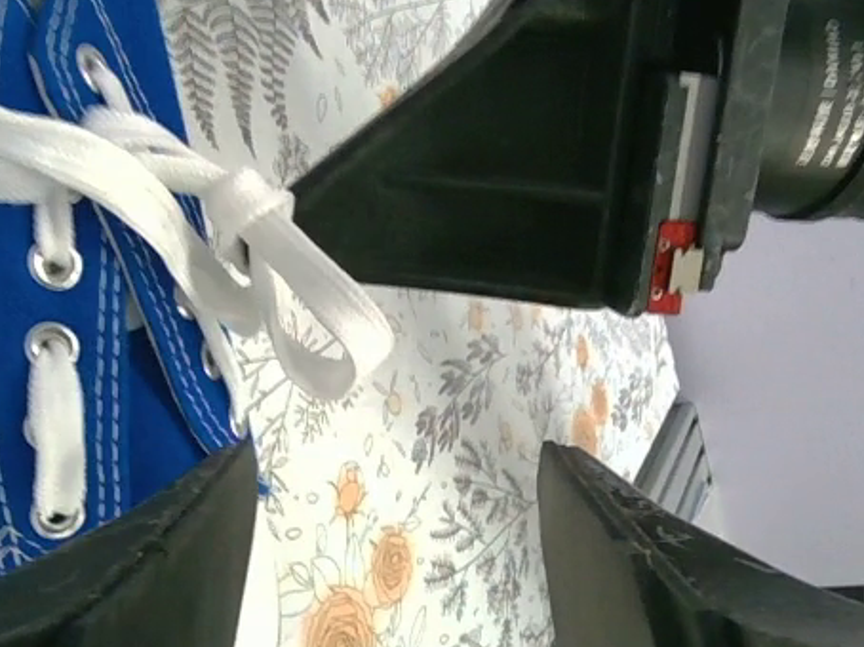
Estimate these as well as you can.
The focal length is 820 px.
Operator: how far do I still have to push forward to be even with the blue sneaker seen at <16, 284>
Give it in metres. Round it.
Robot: Approx. 0.03 metres.
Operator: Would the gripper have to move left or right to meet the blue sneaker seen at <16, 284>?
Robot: Going by the photo, left.
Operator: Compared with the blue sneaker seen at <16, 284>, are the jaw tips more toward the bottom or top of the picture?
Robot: The jaw tips are nearer the bottom of the picture than the blue sneaker seen at <16, 284>.
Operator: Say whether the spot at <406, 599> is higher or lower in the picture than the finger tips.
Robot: In the picture, the spot at <406, 599> appears lower than the finger tips.
